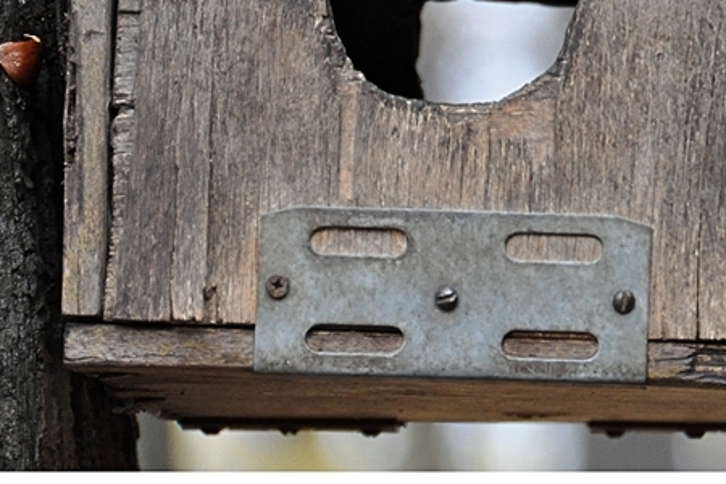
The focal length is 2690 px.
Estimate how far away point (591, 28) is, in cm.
79.7
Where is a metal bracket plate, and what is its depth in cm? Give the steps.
Position in the image: (452, 292)
Edges: (257, 286), (647, 299)
Size in pixels = sqrt((647 - 257)^2 + (299 - 286)^2) = 390 px
True size ≈ 11.4 cm
Distance = focal length * true size / size in pixels = 2690 * 11.4 / 390 = 78.6 cm
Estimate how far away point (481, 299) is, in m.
0.788
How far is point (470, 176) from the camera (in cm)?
79.3
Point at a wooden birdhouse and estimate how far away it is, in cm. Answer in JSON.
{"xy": [454, 207], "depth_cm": 79.2}
